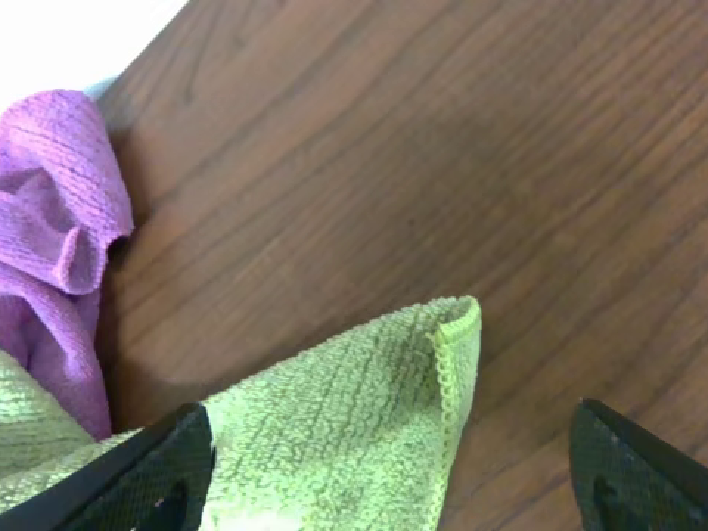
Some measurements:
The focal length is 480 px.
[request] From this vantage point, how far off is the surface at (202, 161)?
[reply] 217 millimetres
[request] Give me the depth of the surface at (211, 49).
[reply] 238 millimetres
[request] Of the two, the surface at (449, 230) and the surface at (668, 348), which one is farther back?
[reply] the surface at (449, 230)
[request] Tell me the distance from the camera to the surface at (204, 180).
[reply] 213 millimetres
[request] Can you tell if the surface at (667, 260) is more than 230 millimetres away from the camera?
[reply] no
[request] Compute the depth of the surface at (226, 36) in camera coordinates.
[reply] 236 millimetres
